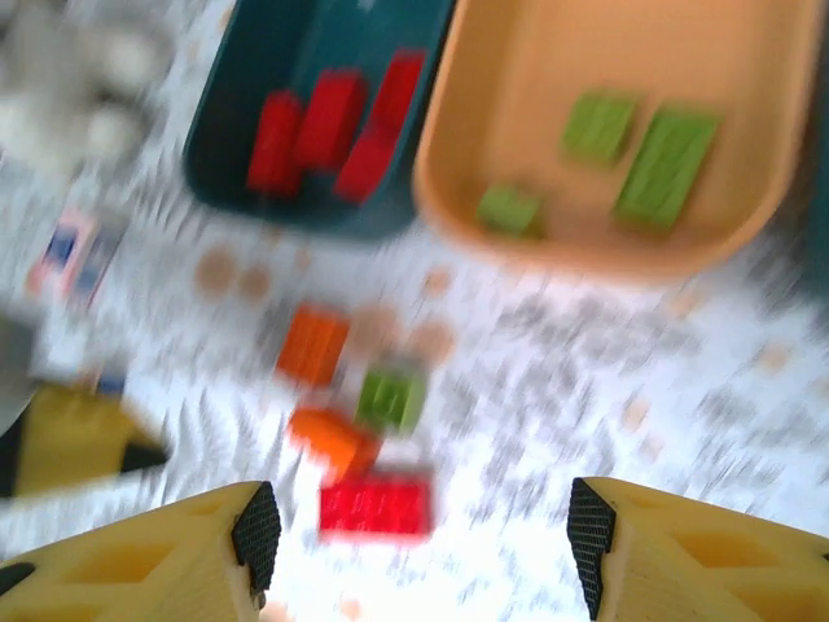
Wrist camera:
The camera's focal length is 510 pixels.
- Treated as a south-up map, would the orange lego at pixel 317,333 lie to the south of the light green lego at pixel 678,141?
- No
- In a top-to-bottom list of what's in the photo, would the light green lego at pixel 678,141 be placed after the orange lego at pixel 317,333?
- No
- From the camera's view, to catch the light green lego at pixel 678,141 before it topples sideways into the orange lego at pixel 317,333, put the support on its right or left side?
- Left
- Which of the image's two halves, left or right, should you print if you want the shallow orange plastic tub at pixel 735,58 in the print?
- Right
